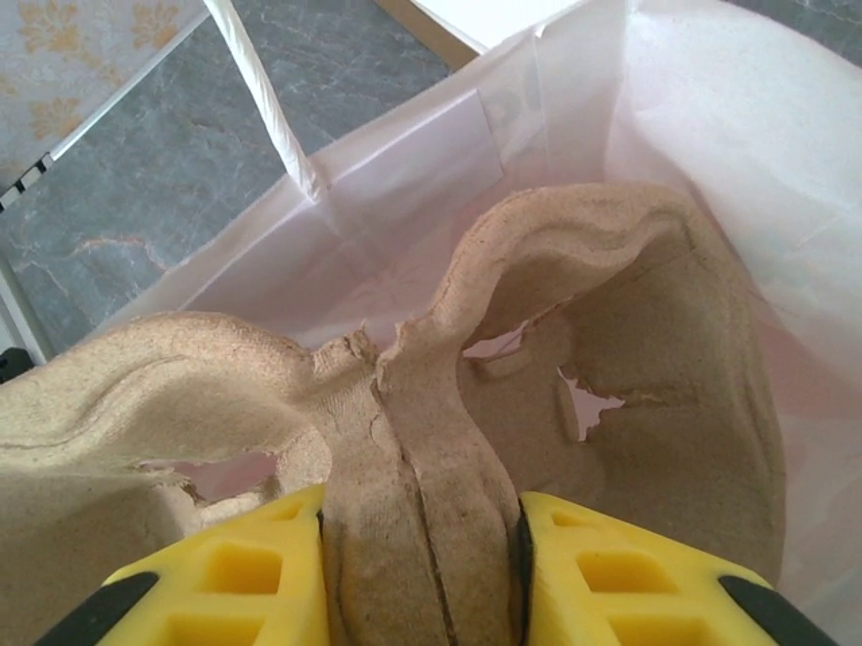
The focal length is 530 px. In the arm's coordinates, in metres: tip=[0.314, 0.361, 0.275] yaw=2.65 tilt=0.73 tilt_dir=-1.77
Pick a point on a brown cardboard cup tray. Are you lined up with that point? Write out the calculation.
Brown cardboard cup tray: pixel (593, 338)
Spot straight below the gripper: (438, 516)
Gap right in the picture: about 0.031 m
Gap up in the picture: about 0.040 m
Picture right, in the arm's axes = (cos(yaw), sin(yaw)) = (cos(2.65), sin(2.65)) = (-0.882, 0.472)
Picture up, in the arm's axes = (-sin(yaw), cos(yaw)) = (-0.472, -0.882)
Move = gap right * picture right + gap up * picture up = 0.031 * (-0.882, 0.472) + 0.040 * (-0.472, -0.882) = (-0.046, -0.021) m
Goal = tip + move = (0.314, 0.361) + (-0.046, -0.021) = (0.268, 0.340) m
Length of the move = sqrt((-0.046)^2 + (-0.021)^2) = 0.051 m
Lined up (within 0.02 m)? 0.051 >= 0.02, so no
